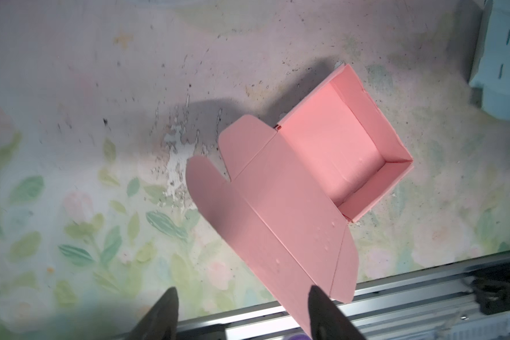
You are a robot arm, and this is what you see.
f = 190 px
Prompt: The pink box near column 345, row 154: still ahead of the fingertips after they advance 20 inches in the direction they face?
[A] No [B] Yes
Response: [A] No

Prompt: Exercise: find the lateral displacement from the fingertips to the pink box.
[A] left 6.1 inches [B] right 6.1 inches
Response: [B] right 6.1 inches

